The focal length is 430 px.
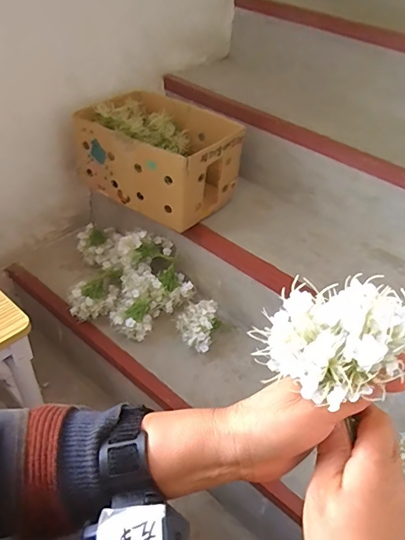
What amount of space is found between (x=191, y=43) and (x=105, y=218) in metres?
0.542

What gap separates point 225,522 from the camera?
2.650ft

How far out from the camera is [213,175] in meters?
0.940

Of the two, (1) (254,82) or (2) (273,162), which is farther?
(1) (254,82)

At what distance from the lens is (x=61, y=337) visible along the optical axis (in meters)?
1.010

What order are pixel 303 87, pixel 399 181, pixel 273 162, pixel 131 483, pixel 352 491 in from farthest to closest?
pixel 303 87 > pixel 273 162 > pixel 399 181 > pixel 131 483 > pixel 352 491

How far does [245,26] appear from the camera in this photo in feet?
3.946

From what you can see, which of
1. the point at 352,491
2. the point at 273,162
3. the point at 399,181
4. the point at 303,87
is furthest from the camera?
the point at 303,87

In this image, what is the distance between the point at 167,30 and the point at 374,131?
59.6 centimetres

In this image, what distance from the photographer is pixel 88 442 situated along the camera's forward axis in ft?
1.009

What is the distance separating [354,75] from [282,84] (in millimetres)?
195

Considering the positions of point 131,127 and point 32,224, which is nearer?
point 131,127

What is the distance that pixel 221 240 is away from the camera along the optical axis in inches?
37.67

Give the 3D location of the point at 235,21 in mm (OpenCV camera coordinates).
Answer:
(89, -680, 1221)

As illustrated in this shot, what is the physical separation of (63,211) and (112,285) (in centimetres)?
27.6

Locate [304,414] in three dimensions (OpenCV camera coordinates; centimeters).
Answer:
(6.5, 9.3, 27.4)

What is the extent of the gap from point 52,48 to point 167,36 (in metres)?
0.331

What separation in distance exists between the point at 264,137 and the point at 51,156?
490mm

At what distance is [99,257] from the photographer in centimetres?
104.1

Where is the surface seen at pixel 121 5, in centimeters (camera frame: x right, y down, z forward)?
(-19.0, -61.5, 103.6)

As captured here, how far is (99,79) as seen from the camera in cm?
116.3

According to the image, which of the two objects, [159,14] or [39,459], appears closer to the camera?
[39,459]

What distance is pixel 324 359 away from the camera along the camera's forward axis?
27.3 cm
